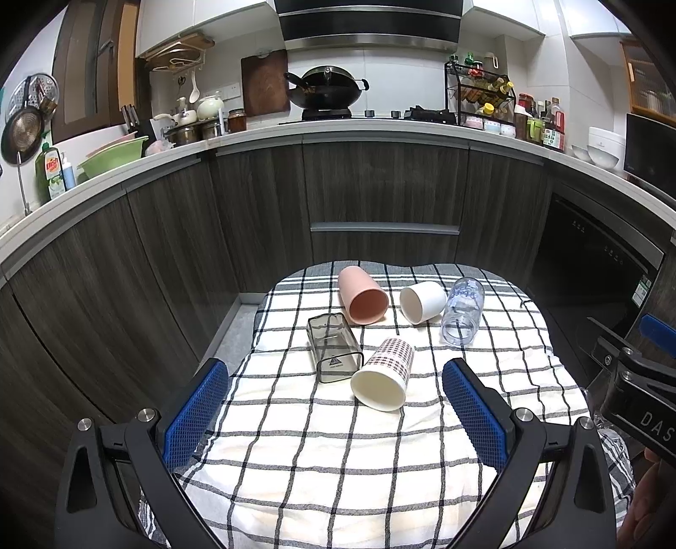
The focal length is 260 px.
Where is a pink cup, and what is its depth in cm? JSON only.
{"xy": [355, 284], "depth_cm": 44.6}
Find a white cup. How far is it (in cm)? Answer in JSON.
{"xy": [423, 300], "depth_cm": 41.4}
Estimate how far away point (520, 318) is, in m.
0.43
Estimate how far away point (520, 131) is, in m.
0.84
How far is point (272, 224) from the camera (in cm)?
100.0
